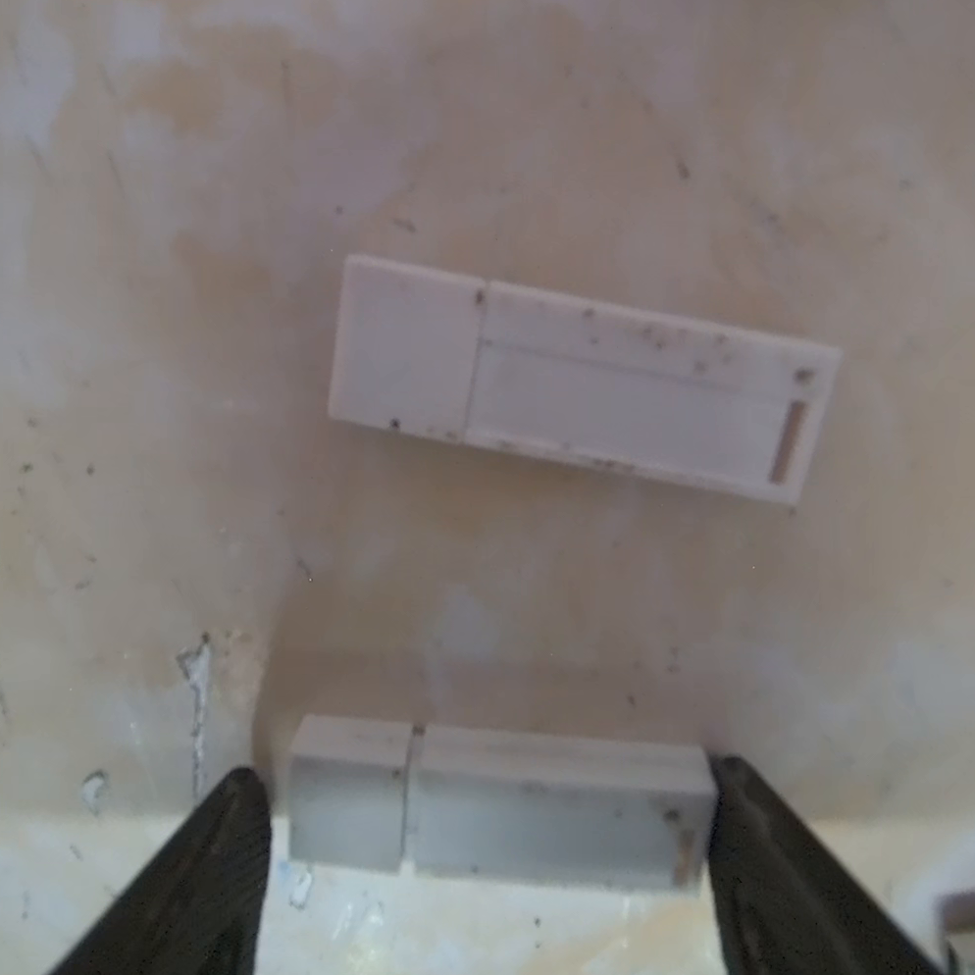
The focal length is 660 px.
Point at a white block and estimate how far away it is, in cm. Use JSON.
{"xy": [521, 807], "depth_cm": 8.8}
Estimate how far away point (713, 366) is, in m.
0.077
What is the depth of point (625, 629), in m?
0.091
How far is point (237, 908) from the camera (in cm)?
9.2
